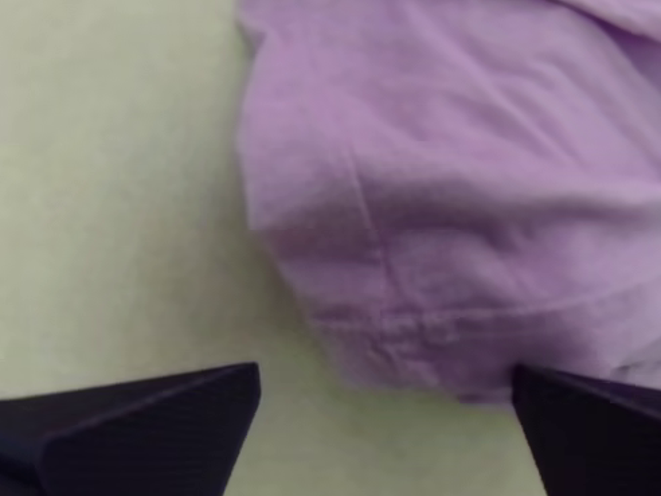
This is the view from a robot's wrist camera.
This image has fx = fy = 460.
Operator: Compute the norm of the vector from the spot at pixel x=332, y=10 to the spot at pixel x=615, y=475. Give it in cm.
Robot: 14.5 cm
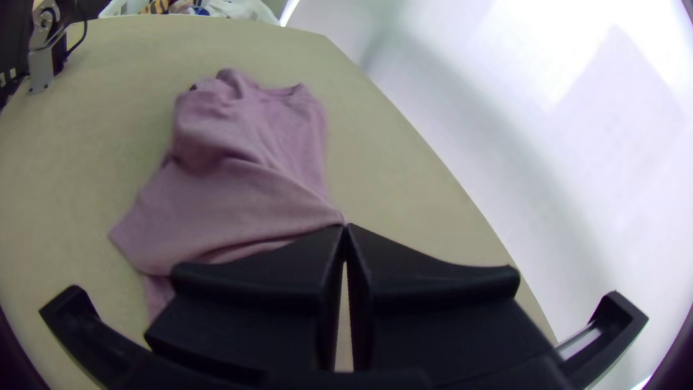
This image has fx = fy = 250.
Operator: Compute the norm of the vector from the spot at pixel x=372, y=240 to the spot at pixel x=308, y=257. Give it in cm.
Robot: 2.3 cm
